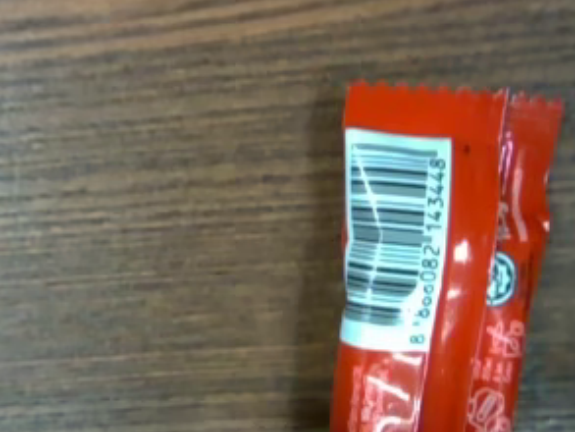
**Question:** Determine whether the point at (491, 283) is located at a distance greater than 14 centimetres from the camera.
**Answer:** Nope.

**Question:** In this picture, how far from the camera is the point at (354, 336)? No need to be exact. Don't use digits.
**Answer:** Ten centimetres.

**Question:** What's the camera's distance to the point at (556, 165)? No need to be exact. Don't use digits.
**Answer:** Eleven centimetres.

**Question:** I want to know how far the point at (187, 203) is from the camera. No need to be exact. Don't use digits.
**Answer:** Ten centimetres.

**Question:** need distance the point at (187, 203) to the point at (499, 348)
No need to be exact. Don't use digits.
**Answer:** Five centimetres.

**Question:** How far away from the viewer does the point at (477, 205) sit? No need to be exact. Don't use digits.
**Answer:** Ten centimetres.

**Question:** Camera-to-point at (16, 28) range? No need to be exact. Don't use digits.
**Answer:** Ten centimetres.

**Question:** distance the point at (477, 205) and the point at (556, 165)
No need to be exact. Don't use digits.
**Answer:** Two centimetres.

